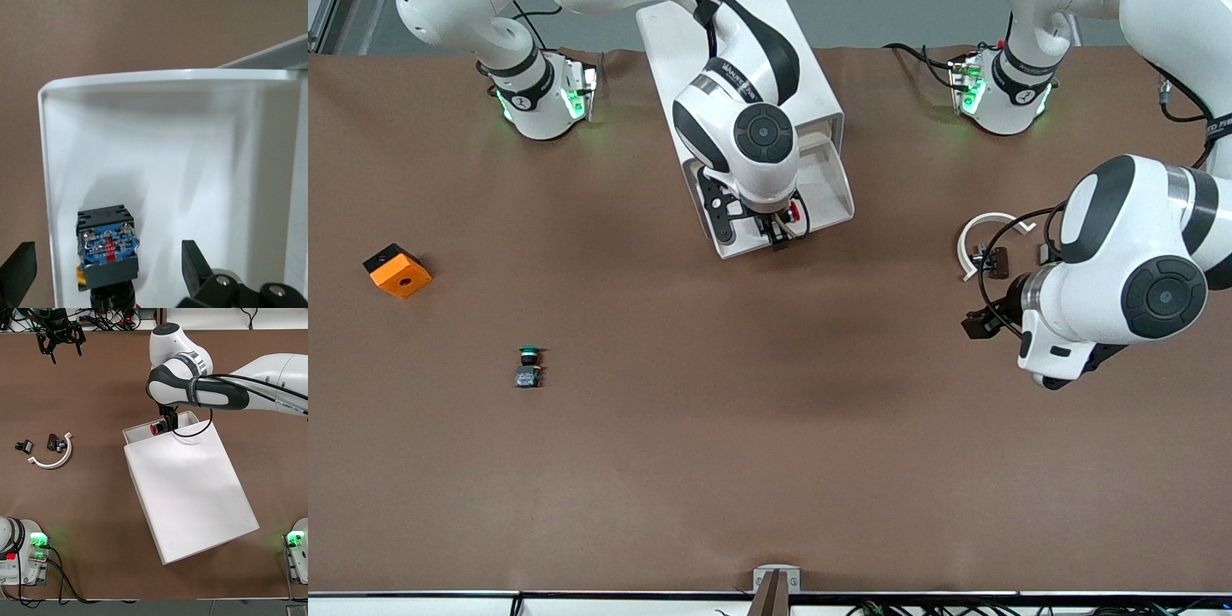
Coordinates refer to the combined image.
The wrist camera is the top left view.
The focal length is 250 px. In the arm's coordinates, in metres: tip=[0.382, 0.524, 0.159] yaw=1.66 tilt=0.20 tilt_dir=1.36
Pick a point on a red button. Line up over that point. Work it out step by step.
Red button: at (109, 251)
Going straight down, the gripper lands at: (109, 245)
Gap right in the image ≈ -0.003 m
Gap up in the image ≈ 0.009 m, after correcting for the viewing angle (in raw pixels, the point is below the landing spot)
Image right, in the arm's axes = (cos(yaw), sin(yaw)) = (cos(1.66), sin(1.66)) = (-0.089, 0.996)
Image up, in the arm's axes = (-sin(yaw), cos(yaw)) = (-0.996, -0.089)
Move = gap right · image right + gap up · image up = -0.003 · (-0.089, 0.996) + 0.009 · (-0.996, -0.089) = (-0.009, -0.004) m
Target = tip + move = (0.382, 0.524) + (-0.009, -0.004) = (0.373, 0.520) m
Length of the move = √((-0.009)² + (-0.004)²) = 0.010 m
Lined up to begin with (within 0.02 m)? 0.010 < 0.02, so yes
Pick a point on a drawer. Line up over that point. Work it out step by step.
Drawer: at (175, 161)
Going straight down, the gripper lands at: (109, 245)
Gap right in the image ≈ 0.048 m
Gap up in the image ≈ 0.053 m
Image right, in the arm's axes = (cos(yaw), sin(yaw)) = (cos(1.66), sin(1.66)) = (-0.089, 0.996)
Image up, in the arm's axes = (-sin(yaw), cos(yaw)) = (-0.996, -0.089)
Move = gap right · image right + gap up · image up = 0.048 · (-0.089, 0.996) + 0.053 · (-0.996, -0.089) = (-0.057, 0.043) m
Target = tip + move = (0.382, 0.524) + (-0.057, 0.043) = (0.325, 0.567) m
Length of the move = √((-0.057)² + 0.043²) = 0.071 m
Lined up to begin with (within 0.02 m)? 0.071 ≥ 0.02, so no
